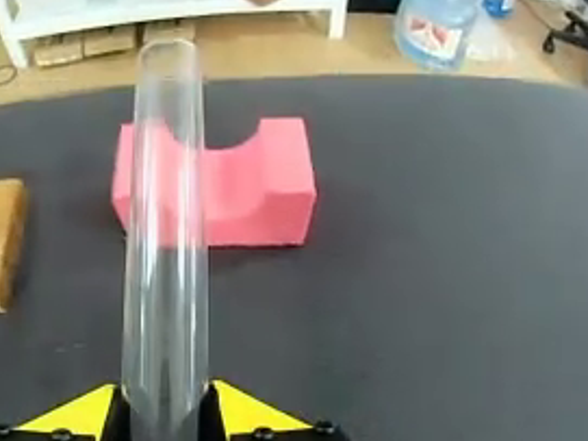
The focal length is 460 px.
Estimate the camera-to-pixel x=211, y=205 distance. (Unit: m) about 0.194 m
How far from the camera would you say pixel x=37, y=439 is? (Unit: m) about 0.070 m
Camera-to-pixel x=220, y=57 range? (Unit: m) about 1.410 m
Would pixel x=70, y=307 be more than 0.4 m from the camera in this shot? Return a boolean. false
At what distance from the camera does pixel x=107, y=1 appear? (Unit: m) about 1.273 m
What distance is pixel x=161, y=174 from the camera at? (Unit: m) about 0.122 m
